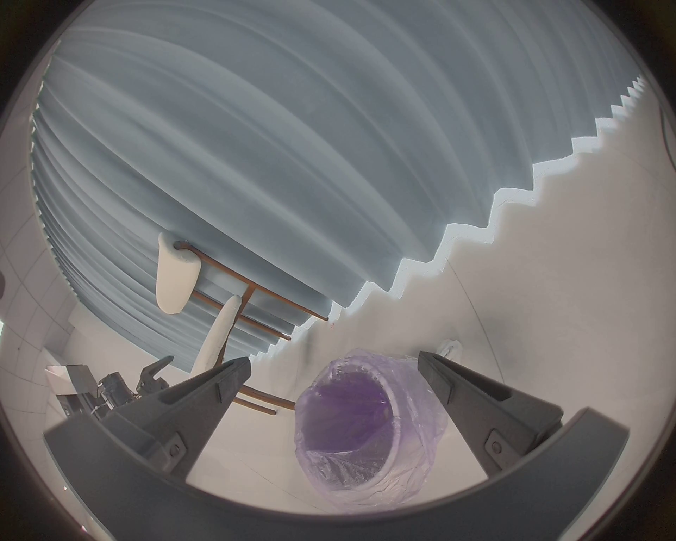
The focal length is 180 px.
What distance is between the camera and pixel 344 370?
0.301 metres

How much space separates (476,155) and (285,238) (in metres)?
0.628

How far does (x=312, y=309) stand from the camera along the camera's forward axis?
0.809m

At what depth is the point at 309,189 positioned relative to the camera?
45.3 cm

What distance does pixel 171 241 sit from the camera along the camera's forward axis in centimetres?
45.9

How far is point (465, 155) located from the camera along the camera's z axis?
1.083ft

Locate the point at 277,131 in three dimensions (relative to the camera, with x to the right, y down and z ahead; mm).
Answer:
(-134, -316, 338)

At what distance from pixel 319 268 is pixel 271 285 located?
0.214 meters

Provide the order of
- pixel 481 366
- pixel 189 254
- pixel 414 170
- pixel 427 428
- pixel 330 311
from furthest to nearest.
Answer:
pixel 330 311, pixel 189 254, pixel 414 170, pixel 481 366, pixel 427 428

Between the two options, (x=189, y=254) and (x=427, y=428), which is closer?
(x=427, y=428)

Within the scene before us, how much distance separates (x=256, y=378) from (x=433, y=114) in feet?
5.207

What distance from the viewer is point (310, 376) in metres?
0.734

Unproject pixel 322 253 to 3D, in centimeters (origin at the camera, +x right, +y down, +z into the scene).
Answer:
(-5.2, -6.5, 65.2)

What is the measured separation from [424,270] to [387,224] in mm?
222

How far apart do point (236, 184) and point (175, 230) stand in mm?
313

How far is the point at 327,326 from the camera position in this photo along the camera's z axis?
845mm

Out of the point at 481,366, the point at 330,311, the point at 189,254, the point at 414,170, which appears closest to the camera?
the point at 481,366

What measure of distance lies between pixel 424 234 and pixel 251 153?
503mm

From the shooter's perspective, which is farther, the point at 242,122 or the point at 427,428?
the point at 242,122

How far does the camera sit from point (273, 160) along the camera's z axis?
1.311 ft

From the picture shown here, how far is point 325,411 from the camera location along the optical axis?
0.278 meters

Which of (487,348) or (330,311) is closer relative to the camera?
(487,348)

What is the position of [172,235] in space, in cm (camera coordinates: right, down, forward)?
(-56.3, -12.2, 48.6)
